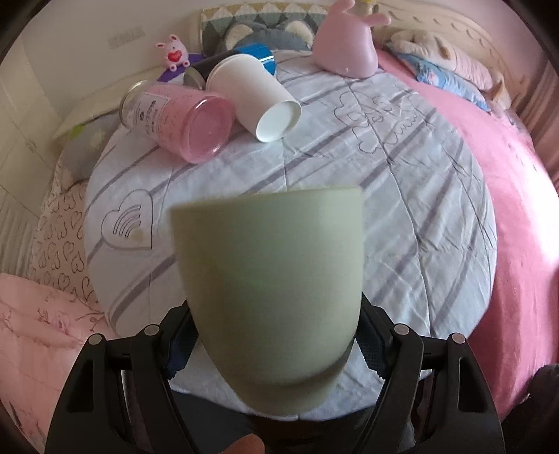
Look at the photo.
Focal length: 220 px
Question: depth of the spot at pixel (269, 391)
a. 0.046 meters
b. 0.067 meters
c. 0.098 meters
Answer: b

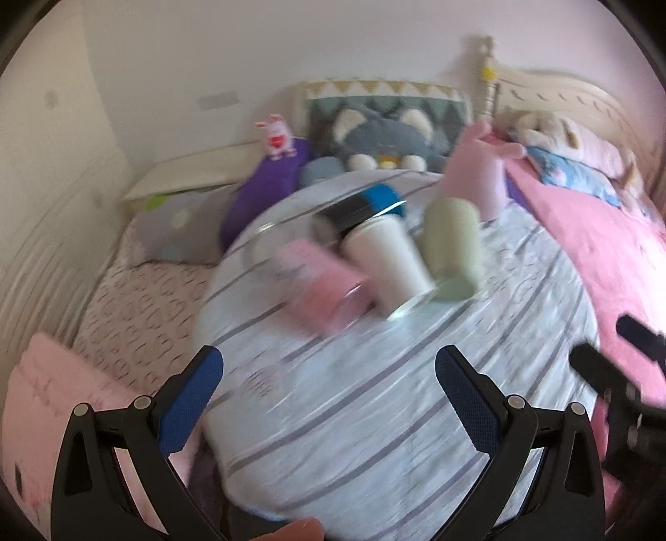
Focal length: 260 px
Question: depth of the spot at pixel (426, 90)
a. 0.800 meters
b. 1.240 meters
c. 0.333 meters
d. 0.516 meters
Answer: a

